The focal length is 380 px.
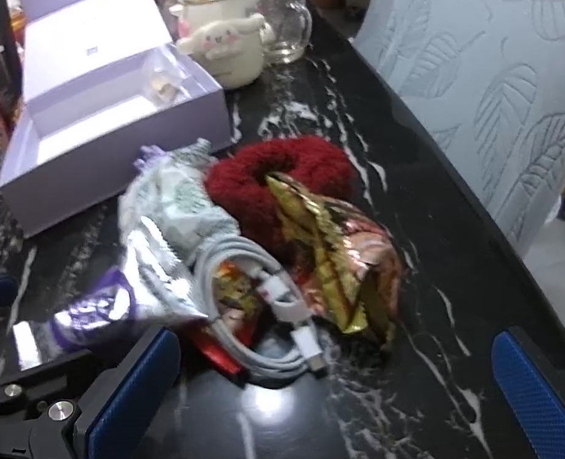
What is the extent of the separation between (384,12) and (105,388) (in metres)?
0.685

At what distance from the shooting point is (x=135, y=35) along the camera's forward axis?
457mm

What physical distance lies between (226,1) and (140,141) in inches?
7.38

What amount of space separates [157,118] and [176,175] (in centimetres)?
9.8

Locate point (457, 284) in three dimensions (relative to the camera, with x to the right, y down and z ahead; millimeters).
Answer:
(104, 34, 209)

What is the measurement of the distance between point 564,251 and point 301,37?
1165 mm

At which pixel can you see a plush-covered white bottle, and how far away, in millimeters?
[221, 36], 367 millimeters

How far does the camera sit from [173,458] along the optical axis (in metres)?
0.159

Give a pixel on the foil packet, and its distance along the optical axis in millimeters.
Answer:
[338, 264], 169 millimeters

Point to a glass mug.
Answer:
(286, 24)

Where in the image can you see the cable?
(271, 320)

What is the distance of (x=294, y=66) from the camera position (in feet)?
1.579

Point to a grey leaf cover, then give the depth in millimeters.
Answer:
[499, 55], 356 millimeters

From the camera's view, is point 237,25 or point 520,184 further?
point 237,25

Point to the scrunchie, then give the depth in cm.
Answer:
[316,163], 22.4 cm

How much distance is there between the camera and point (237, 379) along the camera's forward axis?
188 millimetres

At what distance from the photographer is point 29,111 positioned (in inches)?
15.96

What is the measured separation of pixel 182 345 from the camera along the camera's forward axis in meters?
0.206

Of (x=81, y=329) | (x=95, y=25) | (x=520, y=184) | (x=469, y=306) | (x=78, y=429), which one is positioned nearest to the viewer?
(x=78, y=429)

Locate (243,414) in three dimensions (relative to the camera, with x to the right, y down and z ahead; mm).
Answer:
(-22, 92, 174)

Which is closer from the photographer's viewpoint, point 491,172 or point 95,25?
point 491,172

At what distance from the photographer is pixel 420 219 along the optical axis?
0.253 metres

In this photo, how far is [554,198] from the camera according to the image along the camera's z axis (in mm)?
319
